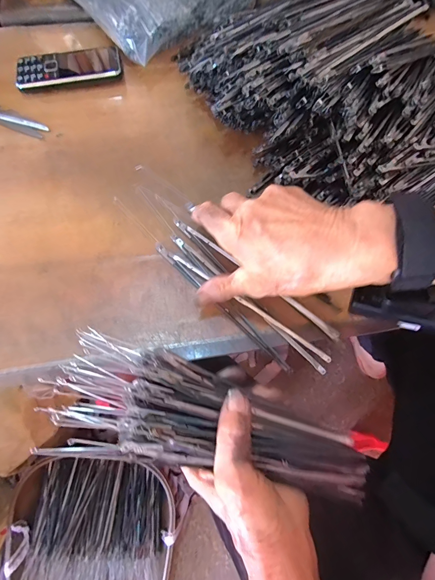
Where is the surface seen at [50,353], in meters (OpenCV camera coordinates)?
(-0.145, 0.055, 0.282)

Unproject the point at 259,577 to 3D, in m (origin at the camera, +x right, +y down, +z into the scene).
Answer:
(0.027, 0.188, 0.213)

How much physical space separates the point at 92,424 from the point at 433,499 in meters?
0.307

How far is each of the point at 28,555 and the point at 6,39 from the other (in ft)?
3.006

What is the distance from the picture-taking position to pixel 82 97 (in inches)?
15.62

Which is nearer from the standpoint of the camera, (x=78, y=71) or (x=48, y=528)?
(x=78, y=71)

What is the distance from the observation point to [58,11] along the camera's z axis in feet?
1.507

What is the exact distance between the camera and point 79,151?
1.223 feet

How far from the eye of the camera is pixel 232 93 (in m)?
0.323

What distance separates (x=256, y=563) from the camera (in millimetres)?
213

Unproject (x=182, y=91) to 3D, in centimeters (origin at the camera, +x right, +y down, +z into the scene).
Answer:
(-4.4, -25.2, 41.0)

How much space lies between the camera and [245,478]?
0.690 ft

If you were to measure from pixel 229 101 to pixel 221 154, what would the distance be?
56mm

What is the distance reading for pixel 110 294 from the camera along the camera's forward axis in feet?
1.011

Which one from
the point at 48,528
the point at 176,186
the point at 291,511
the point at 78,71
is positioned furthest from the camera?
the point at 48,528

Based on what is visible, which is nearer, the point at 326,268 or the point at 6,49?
the point at 326,268

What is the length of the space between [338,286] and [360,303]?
0.118 ft

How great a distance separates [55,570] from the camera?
651 mm

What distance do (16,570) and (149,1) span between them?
1.003m

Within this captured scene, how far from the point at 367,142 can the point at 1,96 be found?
1.381 feet

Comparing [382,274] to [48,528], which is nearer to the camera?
[382,274]

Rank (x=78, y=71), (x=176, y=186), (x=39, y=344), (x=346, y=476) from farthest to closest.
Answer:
(x=78, y=71) → (x=176, y=186) → (x=39, y=344) → (x=346, y=476)

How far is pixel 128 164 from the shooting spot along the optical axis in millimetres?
361
